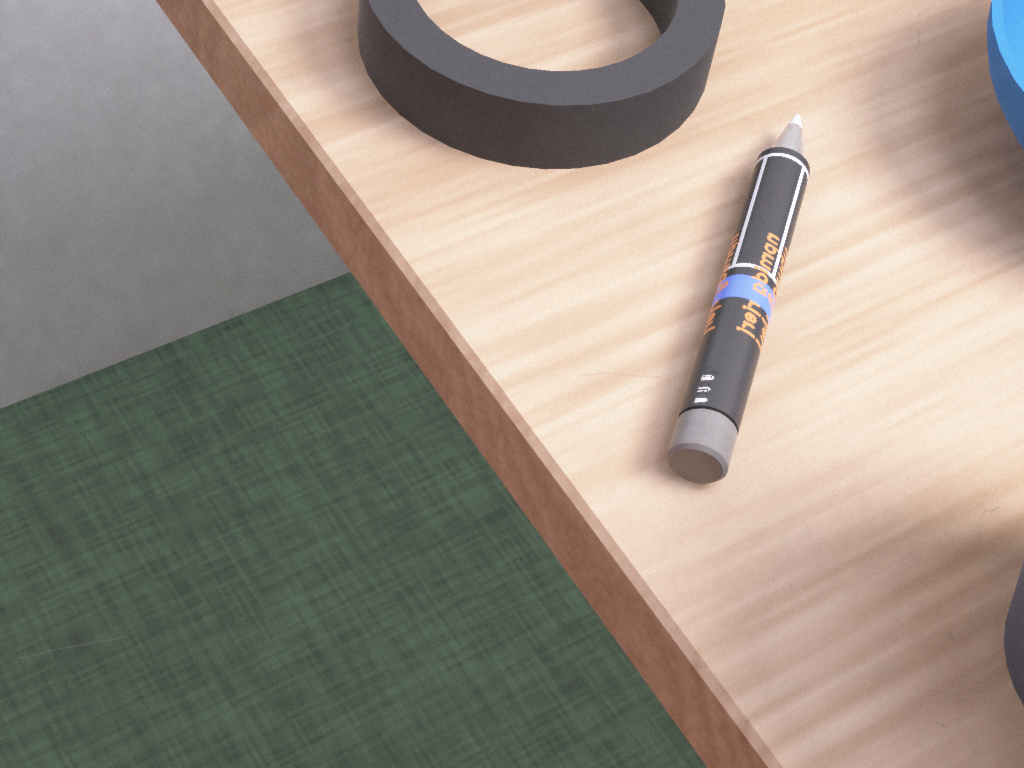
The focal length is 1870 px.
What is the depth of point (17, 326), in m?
1.130
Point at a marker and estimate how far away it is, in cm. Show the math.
Position in the image: (740, 312)
Edge pixels: (717, 290), (772, 306)
Apparent size = sqrt((772 - 717)^2 + (306 - 290)^2) = 57 px
Physical size ≈ 1.4 cm
Depth = focal length * physical size / apparent size = 1870 * 1.4 / 57 = 45.9 cm
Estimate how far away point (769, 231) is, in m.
0.482
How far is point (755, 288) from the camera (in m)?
0.470
